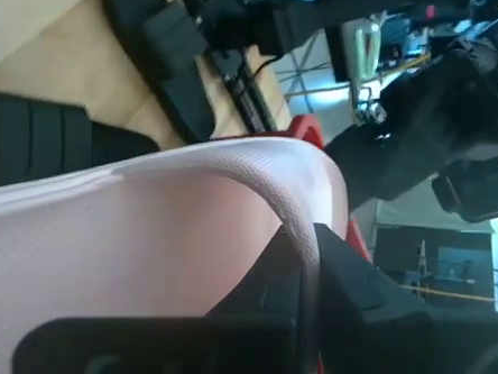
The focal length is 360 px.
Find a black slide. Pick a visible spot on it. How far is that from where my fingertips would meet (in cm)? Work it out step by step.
Where the fingertips would meet: pixel (303, 236), depth ≈ 10.9 cm
Black slide: pixel (158, 36), depth ≈ 44.2 cm
Ahead = object depth - fingertip depth = 44.2 - 10.9 = 33.3 cm
Right of the fingertips ≈ -14.5 cm
Down from the fingertips ≈ -18.7 cm
Distance = √(ahead² + right² + down²) = √(33.3² + (-14.5)² + (-18.7)²) = 40.9 cm
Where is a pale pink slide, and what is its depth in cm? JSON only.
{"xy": [131, 238], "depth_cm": 14.6}
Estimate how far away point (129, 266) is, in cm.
14.6
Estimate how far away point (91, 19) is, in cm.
41.3
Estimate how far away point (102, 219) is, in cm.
14.2
